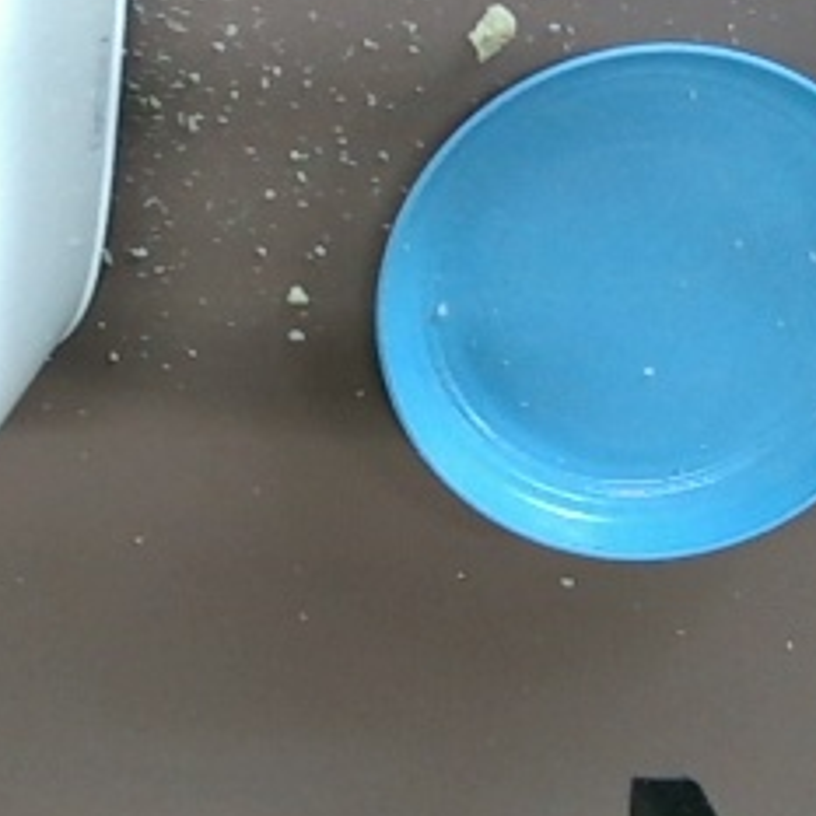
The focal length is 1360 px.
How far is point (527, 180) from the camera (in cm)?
49.2
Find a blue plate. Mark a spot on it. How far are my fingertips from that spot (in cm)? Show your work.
Where the fingertips would meet: at (234, 809), depth ~ 16.4 cm
Blue plate: at (653, 281), depth ~ 50.4 cm
Ahead = object depth - fingertip depth = 50.4 - 16.4 = 34.0 cm
Right of the fingertips ~ 13.4 cm
Down from the fingertips ~ -6.8 cm
Distance = sqrt(ahead**2 + right**2 + down**2) = sqrt(34.0**2 + 13.4**2 + (-6.8)**2) = 37.2 cm
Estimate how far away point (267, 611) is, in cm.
56.5
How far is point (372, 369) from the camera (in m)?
0.527
